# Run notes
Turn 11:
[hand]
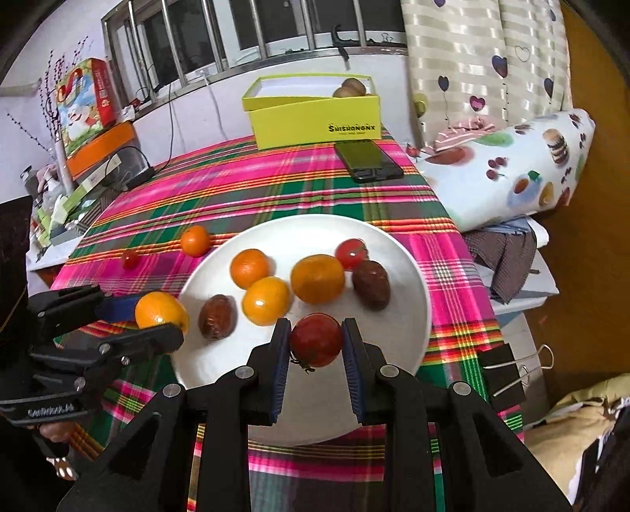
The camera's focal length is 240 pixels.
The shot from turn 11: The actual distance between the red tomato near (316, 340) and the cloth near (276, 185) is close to 29 cm.
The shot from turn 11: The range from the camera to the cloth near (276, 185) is 34 cm.
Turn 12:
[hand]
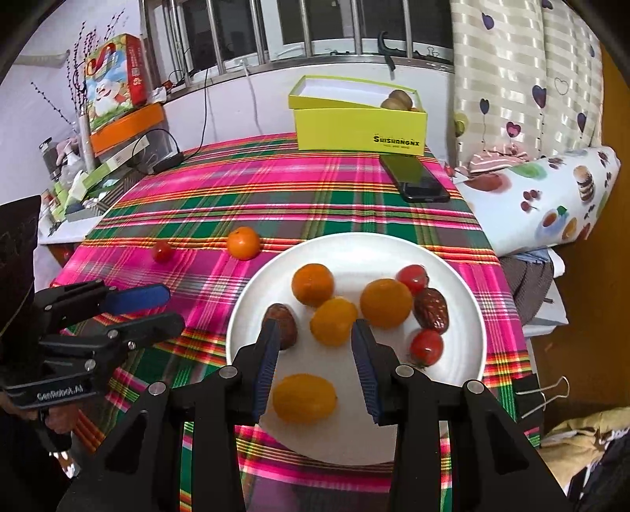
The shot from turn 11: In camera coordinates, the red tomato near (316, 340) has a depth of 11 cm.
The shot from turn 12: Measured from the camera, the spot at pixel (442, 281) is 19 cm away.
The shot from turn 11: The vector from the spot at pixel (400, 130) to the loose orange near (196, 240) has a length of 66 cm.
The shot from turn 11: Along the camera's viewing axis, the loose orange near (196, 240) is 24 cm out.
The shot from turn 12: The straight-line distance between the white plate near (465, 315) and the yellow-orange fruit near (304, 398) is 14 cm.
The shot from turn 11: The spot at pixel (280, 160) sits 42 cm from the camera.
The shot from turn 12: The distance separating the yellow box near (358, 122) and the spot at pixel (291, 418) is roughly 48 cm.
